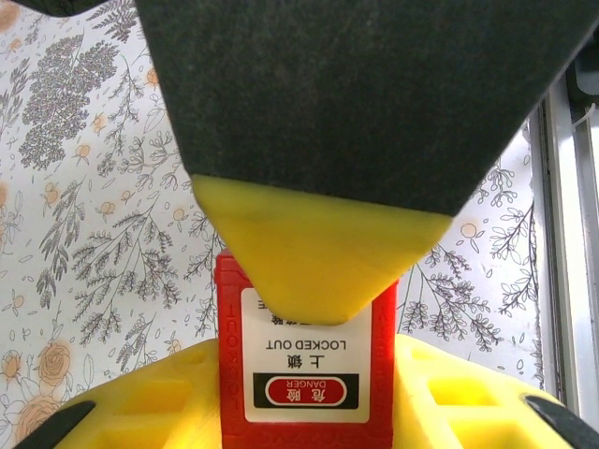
From the wrist camera view, how far is the red padlock at (304, 375) from the fingertips? Tell me briefly.
About 1.7 cm.
